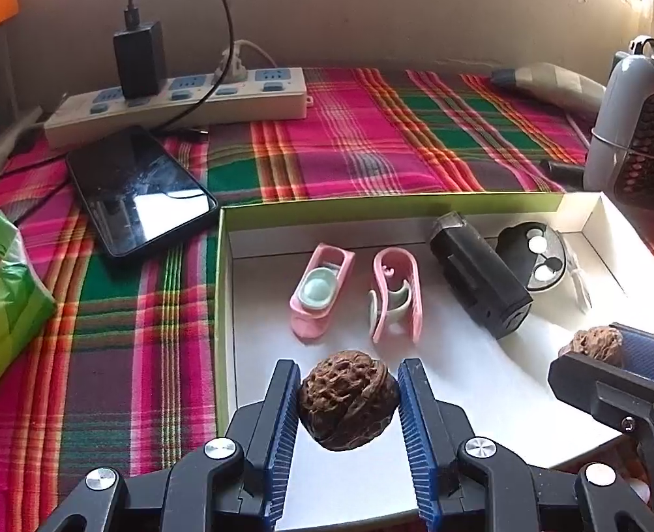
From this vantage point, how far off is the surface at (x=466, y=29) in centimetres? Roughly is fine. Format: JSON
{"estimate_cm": 46}

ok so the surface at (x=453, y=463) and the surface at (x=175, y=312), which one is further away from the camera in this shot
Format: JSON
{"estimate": "surface at (x=175, y=312)"}

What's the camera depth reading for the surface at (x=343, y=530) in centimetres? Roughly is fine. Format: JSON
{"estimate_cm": 10}

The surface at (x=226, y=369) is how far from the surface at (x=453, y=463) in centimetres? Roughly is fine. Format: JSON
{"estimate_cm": 10}

